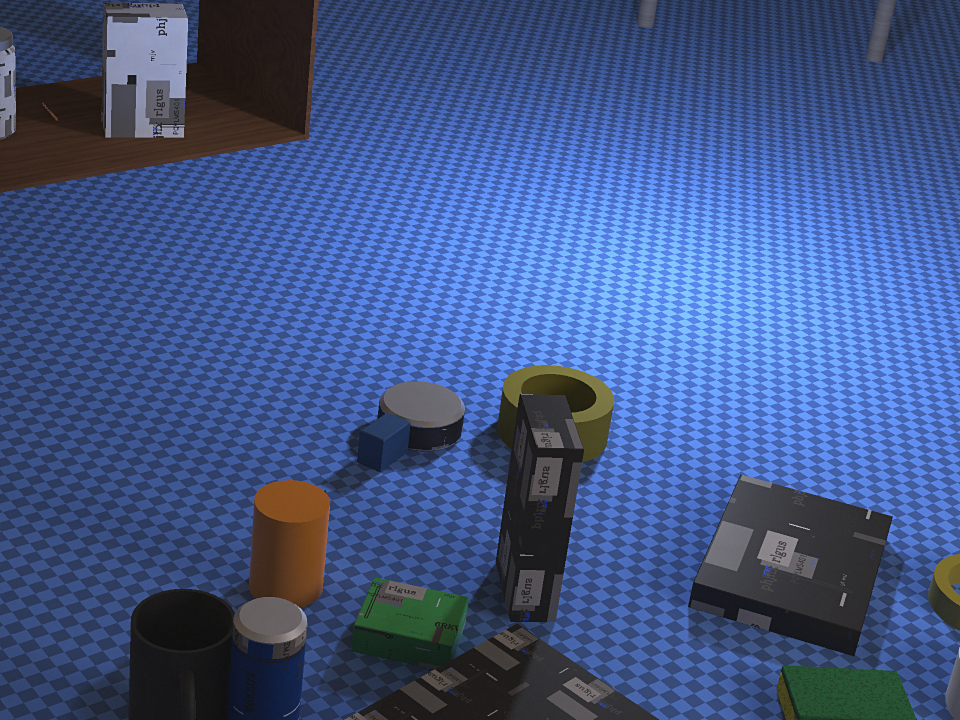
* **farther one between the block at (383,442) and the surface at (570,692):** The block at (383,442).
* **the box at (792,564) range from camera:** 163 centimetres.
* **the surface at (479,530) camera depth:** 167 centimetres.
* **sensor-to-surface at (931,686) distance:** 155 centimetres.
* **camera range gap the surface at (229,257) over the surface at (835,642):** 53 centimetres.
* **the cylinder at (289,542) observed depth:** 151 centimetres.
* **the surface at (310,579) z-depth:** 153 centimetres.
